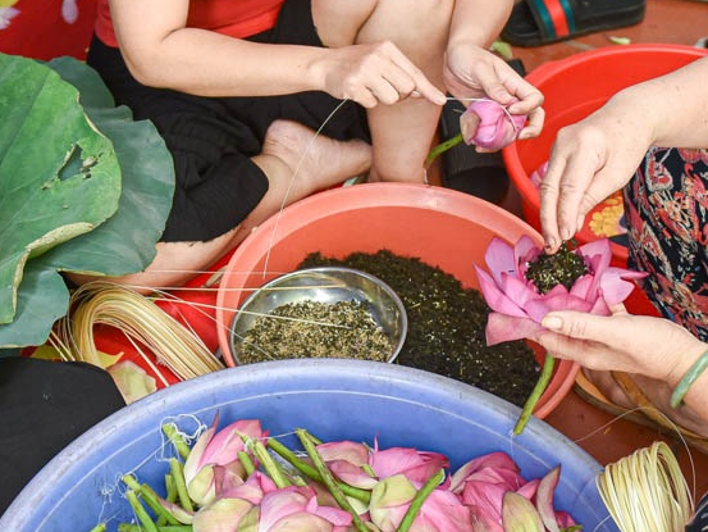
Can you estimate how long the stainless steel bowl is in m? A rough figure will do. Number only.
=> 0.2
